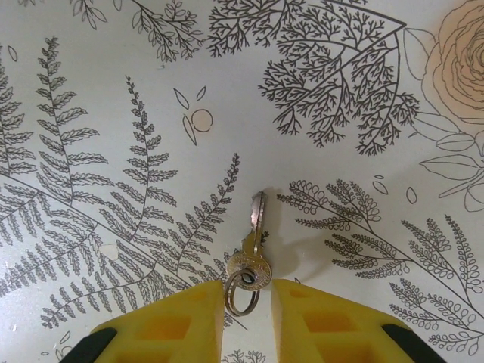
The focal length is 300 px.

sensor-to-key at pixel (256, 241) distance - 10 cm
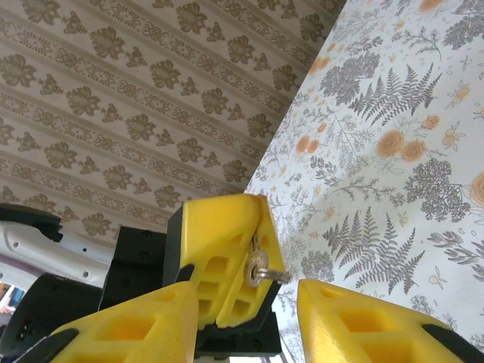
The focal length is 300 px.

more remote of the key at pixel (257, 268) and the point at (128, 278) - the point at (128, 278)
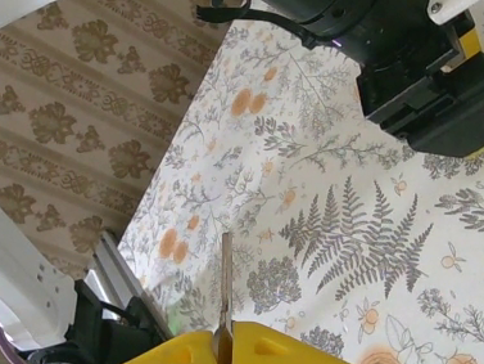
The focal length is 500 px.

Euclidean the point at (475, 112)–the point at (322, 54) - 29 cm
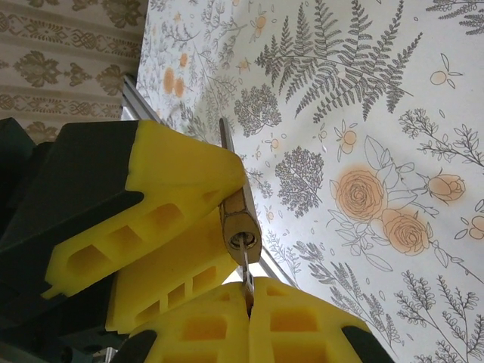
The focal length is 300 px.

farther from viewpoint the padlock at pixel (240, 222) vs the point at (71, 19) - the point at (71, 19)
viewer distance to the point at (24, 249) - 7 cm
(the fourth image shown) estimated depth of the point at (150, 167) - 8 cm
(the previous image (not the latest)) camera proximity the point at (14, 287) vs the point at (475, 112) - the point at (475, 112)
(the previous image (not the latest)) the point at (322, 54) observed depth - 54 cm
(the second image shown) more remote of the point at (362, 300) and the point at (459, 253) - the point at (459, 253)
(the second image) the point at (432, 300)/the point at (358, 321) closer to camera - the point at (358, 321)
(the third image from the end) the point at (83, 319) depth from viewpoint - 7 cm
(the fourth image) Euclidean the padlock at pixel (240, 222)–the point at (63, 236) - 5 cm
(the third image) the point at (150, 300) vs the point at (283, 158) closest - the point at (283, 158)
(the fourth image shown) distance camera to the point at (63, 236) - 7 cm
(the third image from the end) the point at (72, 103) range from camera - 67 cm
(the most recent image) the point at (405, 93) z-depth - 19 cm
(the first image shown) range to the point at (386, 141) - 9 cm
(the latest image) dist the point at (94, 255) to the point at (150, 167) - 3 cm
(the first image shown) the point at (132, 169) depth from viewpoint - 10 cm
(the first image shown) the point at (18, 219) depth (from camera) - 11 cm
